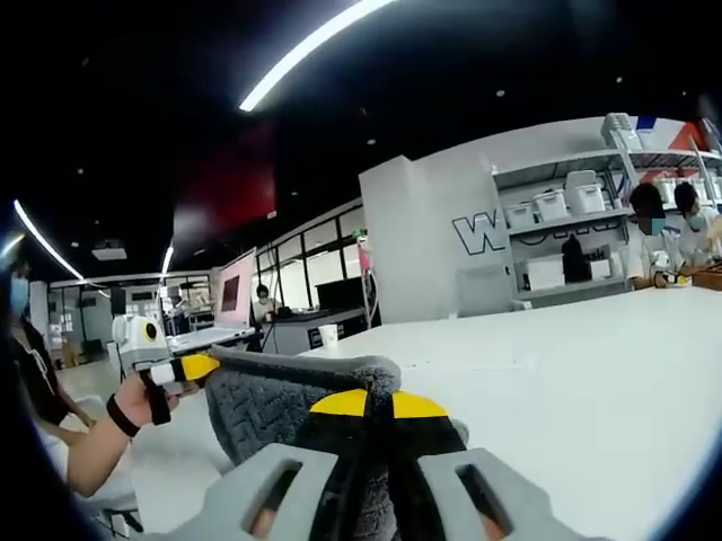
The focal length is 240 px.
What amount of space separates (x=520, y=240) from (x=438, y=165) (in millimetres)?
1379

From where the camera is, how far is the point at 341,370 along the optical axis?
140 millimetres

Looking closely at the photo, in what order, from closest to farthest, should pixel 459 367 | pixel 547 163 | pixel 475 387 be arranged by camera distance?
pixel 475 387, pixel 459 367, pixel 547 163

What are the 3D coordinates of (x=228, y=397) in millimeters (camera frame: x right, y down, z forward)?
(-127, 101, 164)

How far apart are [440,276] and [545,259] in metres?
1.223

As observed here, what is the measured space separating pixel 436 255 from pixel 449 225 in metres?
0.396

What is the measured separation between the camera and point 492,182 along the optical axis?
1847mm

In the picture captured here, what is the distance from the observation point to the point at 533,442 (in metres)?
0.167

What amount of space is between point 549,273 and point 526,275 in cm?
27.6

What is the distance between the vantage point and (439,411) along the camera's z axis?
0.084 meters

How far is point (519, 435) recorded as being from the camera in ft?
0.618

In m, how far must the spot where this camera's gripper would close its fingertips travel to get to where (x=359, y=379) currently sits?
0.019

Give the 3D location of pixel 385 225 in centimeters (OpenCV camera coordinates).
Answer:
(15.0, -68.1, 283.0)

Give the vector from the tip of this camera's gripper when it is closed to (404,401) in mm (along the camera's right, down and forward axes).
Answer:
(3, -2, -32)

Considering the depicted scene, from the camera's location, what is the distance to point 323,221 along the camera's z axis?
161.60 inches

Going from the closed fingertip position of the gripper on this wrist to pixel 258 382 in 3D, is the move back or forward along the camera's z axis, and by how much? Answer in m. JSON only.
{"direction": "forward", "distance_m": 0.041}

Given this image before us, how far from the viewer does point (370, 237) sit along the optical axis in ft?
9.567

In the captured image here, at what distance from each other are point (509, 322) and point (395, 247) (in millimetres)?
2107

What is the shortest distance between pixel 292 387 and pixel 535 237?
2.781 metres

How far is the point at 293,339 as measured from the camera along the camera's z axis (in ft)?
7.167

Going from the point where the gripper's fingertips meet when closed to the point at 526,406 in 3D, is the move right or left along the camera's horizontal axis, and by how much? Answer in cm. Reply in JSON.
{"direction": "right", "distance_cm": 19.5}

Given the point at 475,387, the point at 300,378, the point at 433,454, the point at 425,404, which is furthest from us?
the point at 475,387

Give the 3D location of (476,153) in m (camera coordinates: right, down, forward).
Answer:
(1.270, -1.576, 2.421)

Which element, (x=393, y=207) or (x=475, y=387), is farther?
(x=393, y=207)

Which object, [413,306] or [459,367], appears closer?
[459,367]

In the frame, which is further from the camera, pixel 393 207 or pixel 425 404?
pixel 393 207

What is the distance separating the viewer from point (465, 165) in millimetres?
2515
